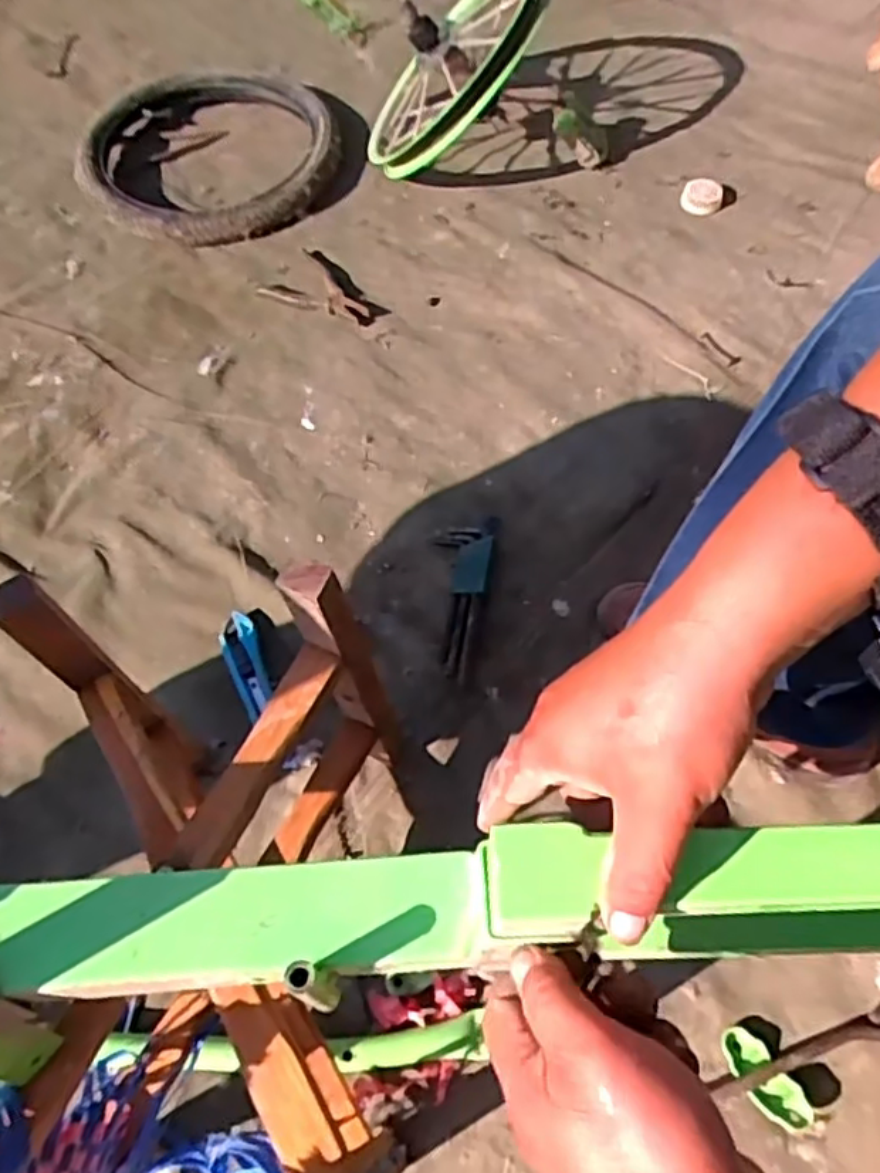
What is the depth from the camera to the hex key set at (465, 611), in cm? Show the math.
Opposite edges: (463, 528), (463, 683)
True size across the view ≈ 15.2 cm
Size in the image = 683 - 528 = 155 px
Focal length ≈ 810 px
Depth = focal length * true size / size in the image = 810 * 15.2 / 155 = 79.4 cm
